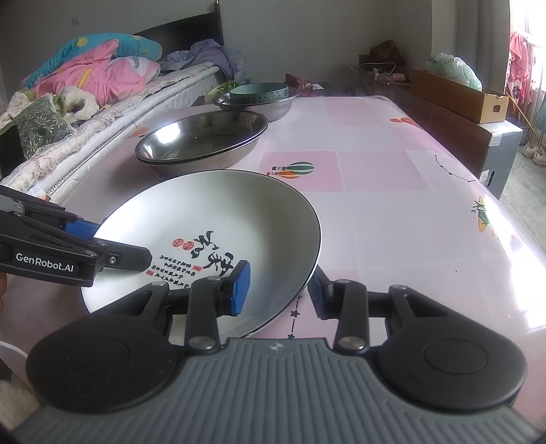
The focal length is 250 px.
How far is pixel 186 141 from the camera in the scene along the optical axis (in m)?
0.384

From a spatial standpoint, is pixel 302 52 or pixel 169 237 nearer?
pixel 169 237

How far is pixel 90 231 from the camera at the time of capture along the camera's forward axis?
0.584 feet

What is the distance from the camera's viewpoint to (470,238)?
0.189 metres

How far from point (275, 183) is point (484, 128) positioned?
88.2 cm

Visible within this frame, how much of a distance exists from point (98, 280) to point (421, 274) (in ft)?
0.779

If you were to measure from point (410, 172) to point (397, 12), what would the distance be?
182.5 centimetres

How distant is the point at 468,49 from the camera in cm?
94.9

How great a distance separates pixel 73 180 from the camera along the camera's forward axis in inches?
17.75

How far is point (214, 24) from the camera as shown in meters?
1.519

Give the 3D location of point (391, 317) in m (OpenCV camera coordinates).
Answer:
(0.039, 0.036, 0.074)

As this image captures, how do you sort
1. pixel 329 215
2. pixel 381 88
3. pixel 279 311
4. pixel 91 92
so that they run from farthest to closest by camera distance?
pixel 381 88 > pixel 91 92 > pixel 329 215 > pixel 279 311

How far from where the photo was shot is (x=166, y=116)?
586mm

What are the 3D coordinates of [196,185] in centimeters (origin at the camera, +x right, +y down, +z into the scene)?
(-7.1, -2.1, 21.9)

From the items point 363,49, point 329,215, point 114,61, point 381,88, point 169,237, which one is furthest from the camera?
point 363,49

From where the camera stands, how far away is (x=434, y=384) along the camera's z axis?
0.120 feet

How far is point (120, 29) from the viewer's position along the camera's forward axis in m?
1.483

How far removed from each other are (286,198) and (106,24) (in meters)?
2.561

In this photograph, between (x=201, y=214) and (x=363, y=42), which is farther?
(x=363, y=42)

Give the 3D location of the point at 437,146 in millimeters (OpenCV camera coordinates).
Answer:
(263, -103, 351)

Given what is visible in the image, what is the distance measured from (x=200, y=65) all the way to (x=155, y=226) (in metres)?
1.428

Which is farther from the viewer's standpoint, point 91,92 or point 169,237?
point 91,92

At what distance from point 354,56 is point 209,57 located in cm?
108.2
